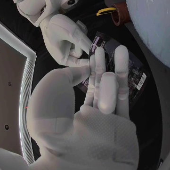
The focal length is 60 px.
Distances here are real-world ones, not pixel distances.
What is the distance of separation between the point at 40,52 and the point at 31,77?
0.509m

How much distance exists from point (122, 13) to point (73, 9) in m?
0.974

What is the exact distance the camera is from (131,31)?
252mm

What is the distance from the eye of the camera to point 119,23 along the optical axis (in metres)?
0.193

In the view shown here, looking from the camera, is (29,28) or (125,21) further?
(29,28)

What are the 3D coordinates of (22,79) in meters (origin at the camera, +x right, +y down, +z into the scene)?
(-1.219, -0.045, 0.888)

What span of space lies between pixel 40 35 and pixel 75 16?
0.763 meters

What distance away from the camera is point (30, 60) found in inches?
41.73

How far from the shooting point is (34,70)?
3.725 feet

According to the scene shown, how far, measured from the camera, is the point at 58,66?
2.761ft

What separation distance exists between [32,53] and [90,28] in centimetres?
140.0

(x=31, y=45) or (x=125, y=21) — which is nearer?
(x=125, y=21)

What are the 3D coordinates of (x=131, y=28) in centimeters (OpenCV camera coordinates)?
(25.9, -23.2, 23.7)

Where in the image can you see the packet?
(132, 75)

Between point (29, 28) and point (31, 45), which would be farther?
point (31, 45)

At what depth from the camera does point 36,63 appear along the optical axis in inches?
46.08

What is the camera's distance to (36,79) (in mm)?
1026

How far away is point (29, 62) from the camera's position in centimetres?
104.7
